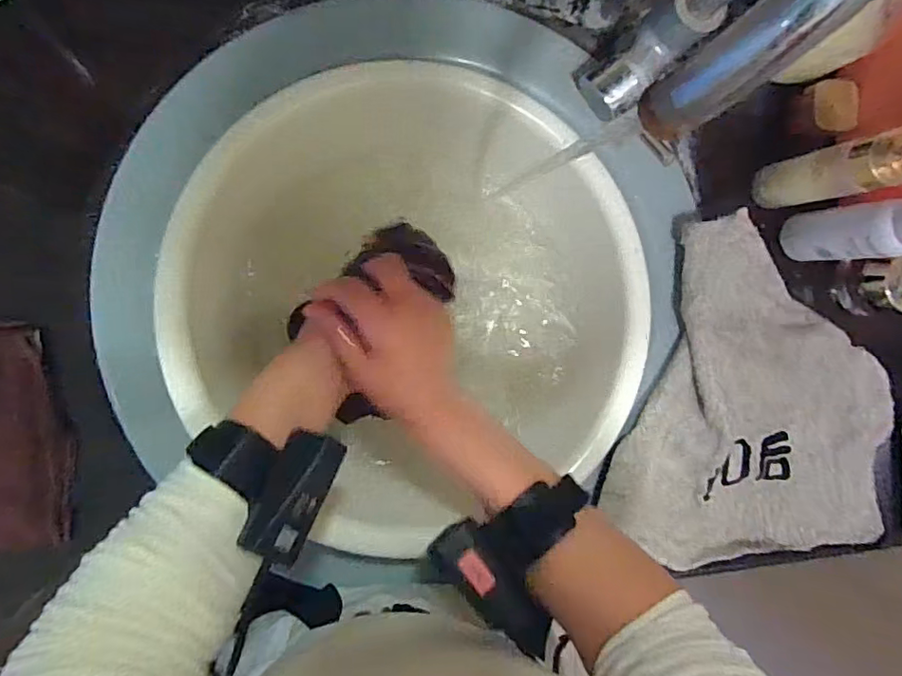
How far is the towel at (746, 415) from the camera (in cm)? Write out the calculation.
Endpoints: (744, 210), (744, 558)
True size: about 31.4 cm
Apparent size = 558 - 210 = 348 px
Focal length: about 540 px
Depth = focal length * true size / apparent size = 540 * 31.4 / 348 = 48.7 cm
